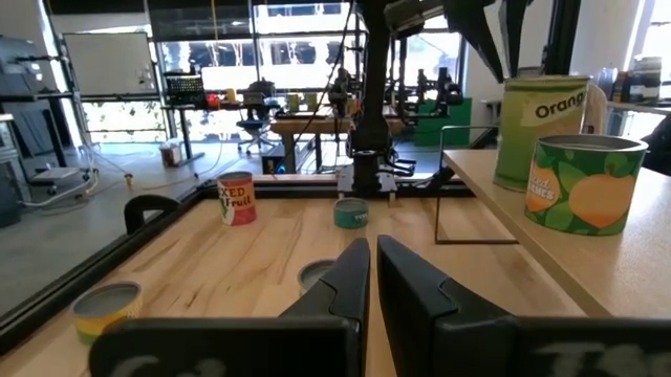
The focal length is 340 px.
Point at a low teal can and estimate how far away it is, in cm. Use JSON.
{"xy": [350, 208], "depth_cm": 59.7}
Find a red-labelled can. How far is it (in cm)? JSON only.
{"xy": [236, 198], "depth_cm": 60.9}
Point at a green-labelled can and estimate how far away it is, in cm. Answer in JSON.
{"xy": [585, 165], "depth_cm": 21.3}
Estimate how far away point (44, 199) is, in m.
3.154
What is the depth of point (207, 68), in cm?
435.3
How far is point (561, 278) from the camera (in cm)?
19.1
